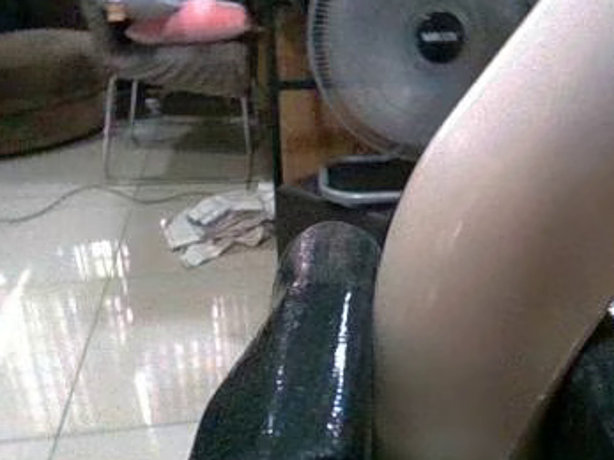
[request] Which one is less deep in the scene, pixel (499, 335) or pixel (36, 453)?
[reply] Pixel (499, 335).
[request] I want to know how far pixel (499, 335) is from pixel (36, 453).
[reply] Approx. 120.9 centimeters.
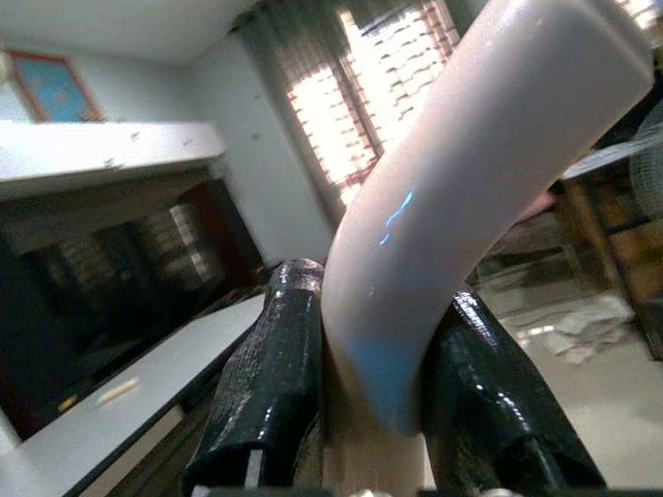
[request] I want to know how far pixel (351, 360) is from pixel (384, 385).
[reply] Approx. 0.7 centimeters.
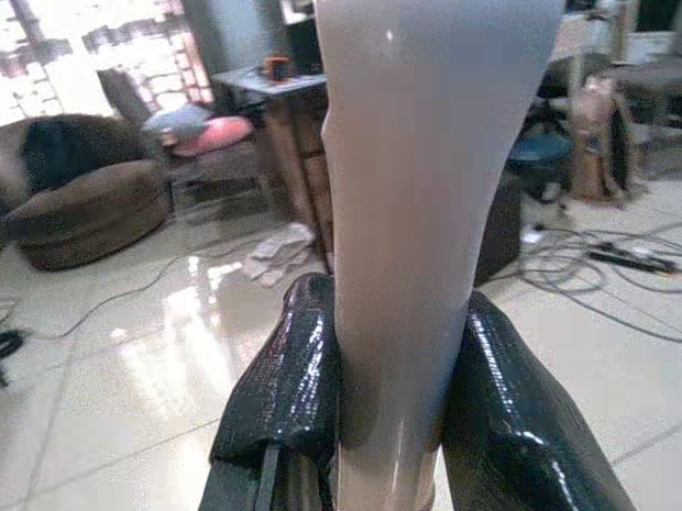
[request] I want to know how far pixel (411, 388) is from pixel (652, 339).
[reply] Approx. 119.5 centimeters.
